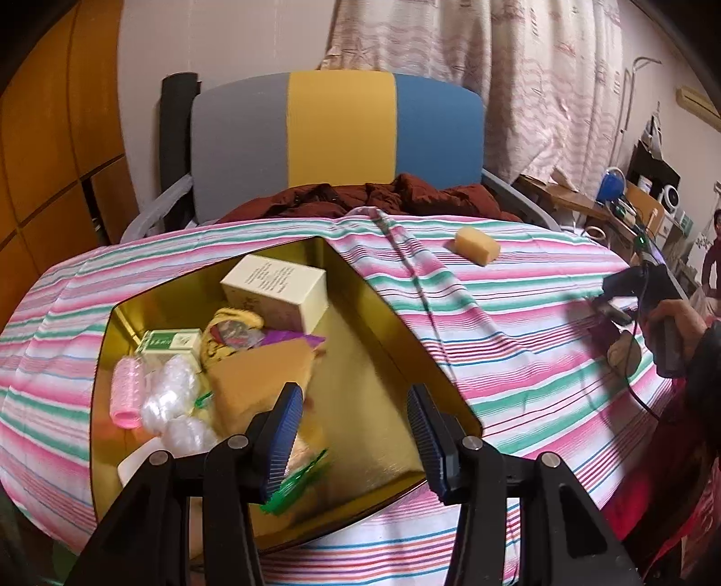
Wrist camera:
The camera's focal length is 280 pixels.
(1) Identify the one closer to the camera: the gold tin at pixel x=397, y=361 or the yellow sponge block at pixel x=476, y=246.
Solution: the gold tin
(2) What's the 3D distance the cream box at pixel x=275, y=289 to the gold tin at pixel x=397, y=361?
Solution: roughly 0.129m
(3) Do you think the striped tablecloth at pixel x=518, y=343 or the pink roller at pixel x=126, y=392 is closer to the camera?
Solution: the pink roller
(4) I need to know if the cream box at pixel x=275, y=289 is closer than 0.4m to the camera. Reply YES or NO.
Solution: YES
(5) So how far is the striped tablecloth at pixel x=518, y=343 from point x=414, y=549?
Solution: roughly 0.232m
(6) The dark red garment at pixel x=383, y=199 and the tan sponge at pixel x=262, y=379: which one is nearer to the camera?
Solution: the tan sponge
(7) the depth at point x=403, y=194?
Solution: roughly 0.755m
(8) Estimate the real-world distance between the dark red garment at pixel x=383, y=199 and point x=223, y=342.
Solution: roughly 0.698m
